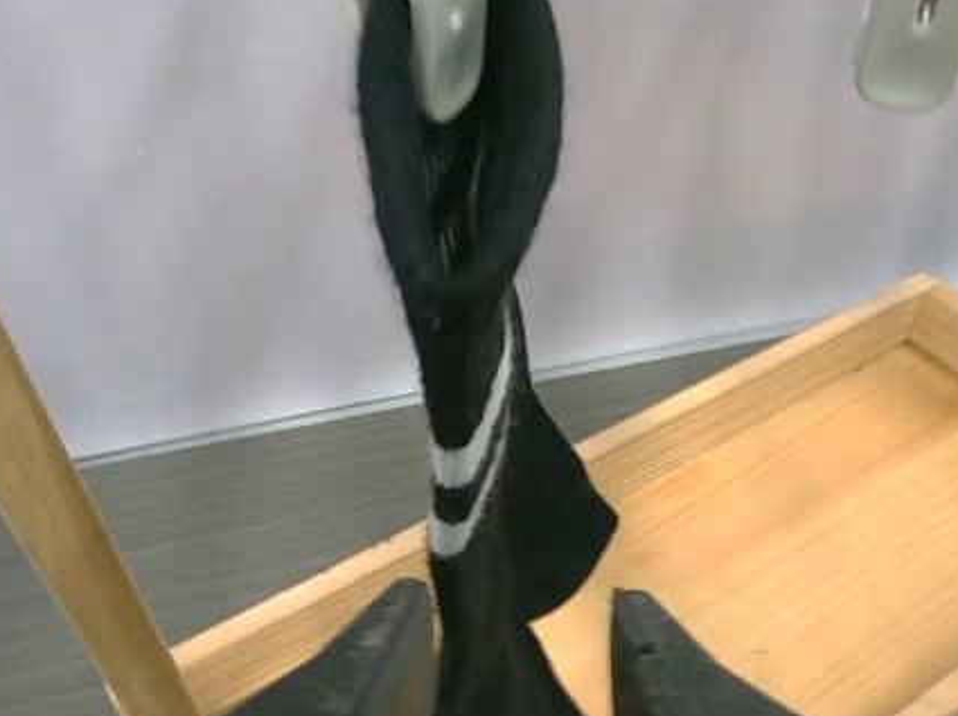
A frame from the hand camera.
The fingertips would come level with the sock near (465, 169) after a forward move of 2 centimetres.
